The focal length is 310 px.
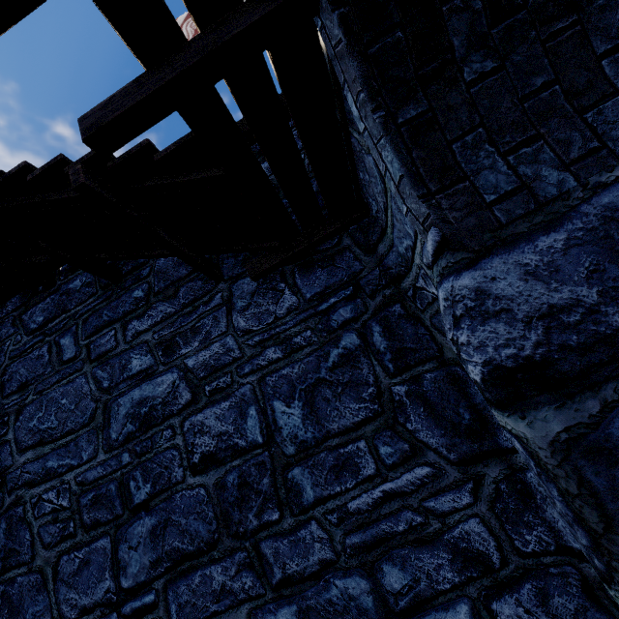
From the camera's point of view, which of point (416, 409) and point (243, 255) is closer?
point (416, 409)

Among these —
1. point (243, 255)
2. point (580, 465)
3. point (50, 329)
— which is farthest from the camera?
point (50, 329)

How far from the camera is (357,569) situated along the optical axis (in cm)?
247

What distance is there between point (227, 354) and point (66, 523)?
2.47 metres

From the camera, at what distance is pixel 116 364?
12.0ft

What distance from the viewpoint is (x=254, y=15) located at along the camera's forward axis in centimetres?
130

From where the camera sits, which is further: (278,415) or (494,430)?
(278,415)

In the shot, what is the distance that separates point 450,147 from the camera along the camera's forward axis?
138 cm

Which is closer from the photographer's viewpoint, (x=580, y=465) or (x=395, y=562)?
(x=580, y=465)

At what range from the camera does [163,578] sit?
285 cm

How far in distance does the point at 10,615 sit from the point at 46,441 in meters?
1.65

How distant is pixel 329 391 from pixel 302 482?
823mm

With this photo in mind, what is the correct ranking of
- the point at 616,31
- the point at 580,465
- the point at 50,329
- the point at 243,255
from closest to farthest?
the point at 580,465
the point at 616,31
the point at 243,255
the point at 50,329

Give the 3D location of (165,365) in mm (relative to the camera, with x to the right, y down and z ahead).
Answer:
(-1614, 625, 3479)

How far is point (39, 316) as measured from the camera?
4246 millimetres

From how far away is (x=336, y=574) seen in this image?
2.50 metres

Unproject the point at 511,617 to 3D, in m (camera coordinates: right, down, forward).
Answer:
(1.40, 2.14, 2.15)

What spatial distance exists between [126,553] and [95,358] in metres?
2.11

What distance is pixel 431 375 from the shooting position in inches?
104

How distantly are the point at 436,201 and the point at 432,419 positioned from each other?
193cm

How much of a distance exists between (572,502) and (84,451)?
14.0 ft

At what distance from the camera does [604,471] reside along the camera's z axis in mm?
1019

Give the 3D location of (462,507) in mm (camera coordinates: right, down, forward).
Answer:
(1185, 1529, 2393)
